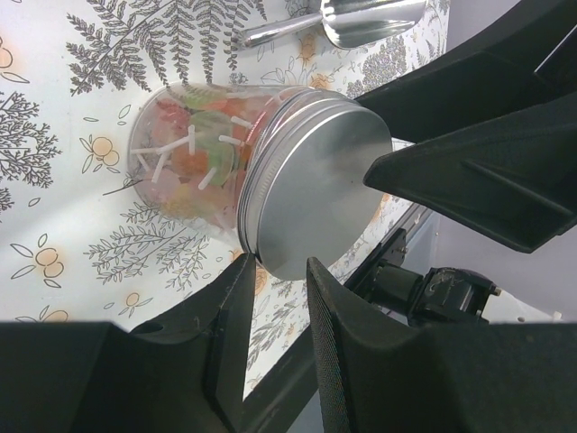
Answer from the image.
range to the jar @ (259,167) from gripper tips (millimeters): 42
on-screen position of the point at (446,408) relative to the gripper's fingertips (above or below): below
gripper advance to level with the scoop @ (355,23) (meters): 0.20
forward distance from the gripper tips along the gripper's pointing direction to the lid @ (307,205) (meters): 0.02
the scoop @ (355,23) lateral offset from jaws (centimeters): 6 right
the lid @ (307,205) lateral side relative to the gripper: right
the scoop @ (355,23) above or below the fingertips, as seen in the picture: above
